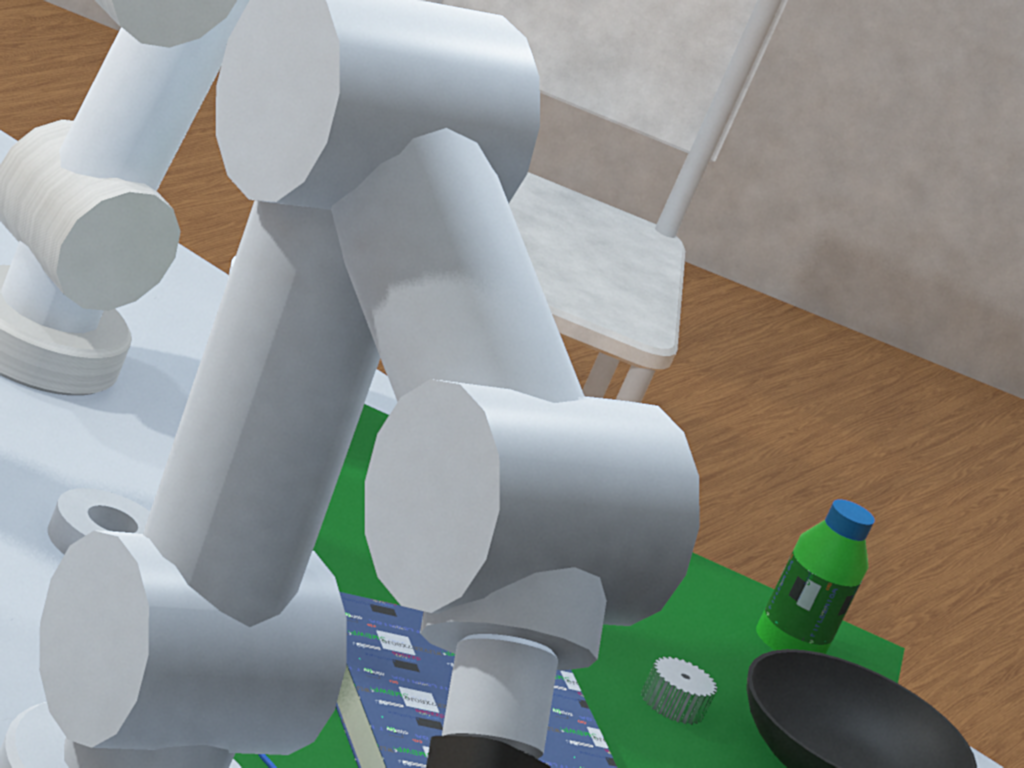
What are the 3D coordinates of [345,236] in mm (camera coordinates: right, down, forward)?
(-80, -71, 1786)

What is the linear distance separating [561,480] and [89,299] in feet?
2.366

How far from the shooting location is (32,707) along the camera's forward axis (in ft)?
6.437

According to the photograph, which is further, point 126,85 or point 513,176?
point 126,85

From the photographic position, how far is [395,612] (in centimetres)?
224.4

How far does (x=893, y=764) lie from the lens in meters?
2.368

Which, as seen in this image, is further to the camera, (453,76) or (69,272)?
(69,272)

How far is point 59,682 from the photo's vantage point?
1.899 meters

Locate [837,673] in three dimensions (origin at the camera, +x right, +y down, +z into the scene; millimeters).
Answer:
(210, 186, 2394)

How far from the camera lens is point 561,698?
2228 millimetres

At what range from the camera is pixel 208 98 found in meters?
5.771

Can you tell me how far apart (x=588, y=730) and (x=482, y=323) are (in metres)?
0.516

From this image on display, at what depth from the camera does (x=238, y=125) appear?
1.810m

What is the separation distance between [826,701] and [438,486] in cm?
71.7

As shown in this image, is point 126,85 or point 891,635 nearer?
point 126,85

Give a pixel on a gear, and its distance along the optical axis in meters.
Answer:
(678, 690), 2.308 meters

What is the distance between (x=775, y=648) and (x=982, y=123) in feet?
11.385

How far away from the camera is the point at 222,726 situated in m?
1.880
